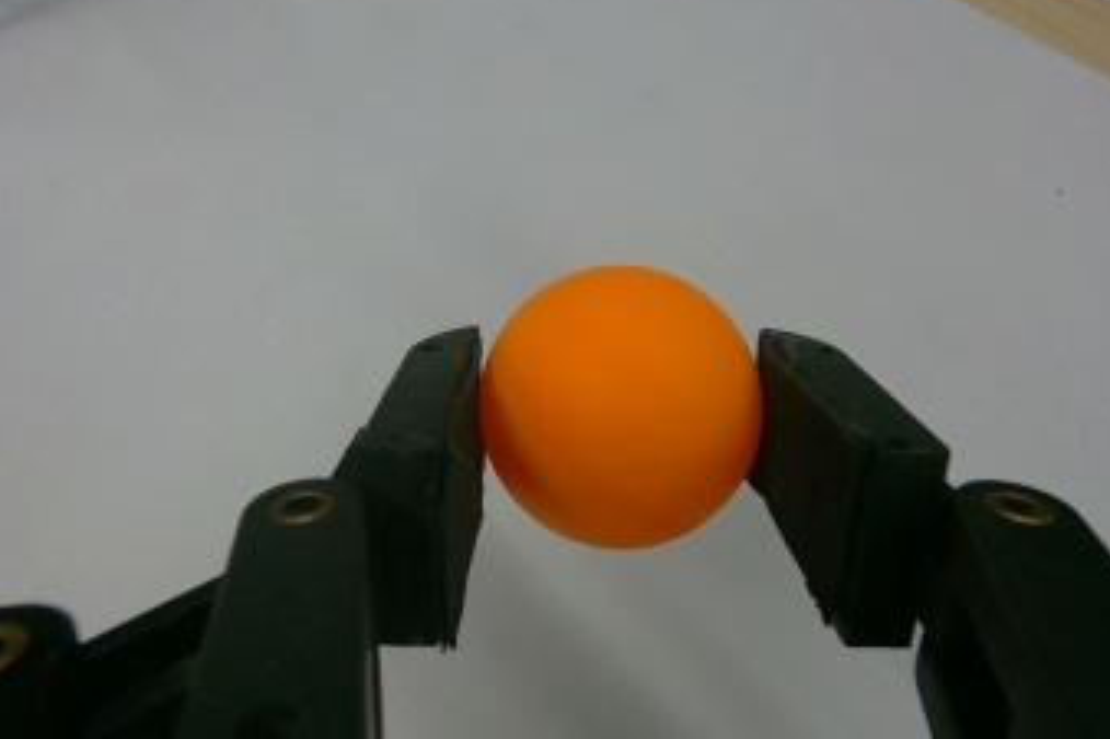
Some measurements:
Question: To get the wooden strip more centred, should the arm rotate the camera a bit right?
Answer: Yes.

Question: If you crop this photo a little at a time from the bottom edge, which of the wooden strip or the orange ball gets cut off first?
Answer: The orange ball.

Question: If the camera's view of one object were obstructed by the other after lining them up, which would be getting obstructed, the wooden strip or the orange ball?
Answer: The wooden strip.

Question: Imagine showing someone this image flipped left-to-right; which object would they see farther right, the wooden strip or the orange ball?
Answer: The orange ball.

Question: If depth is the z coordinate along the optical axis, pointing away from the lens, is the depth of the wooden strip higher than that of the orange ball?
Answer: Yes.

Question: Trimming the picture strip by strip from its top, does the orange ball survive longer than the wooden strip?
Answer: Yes.

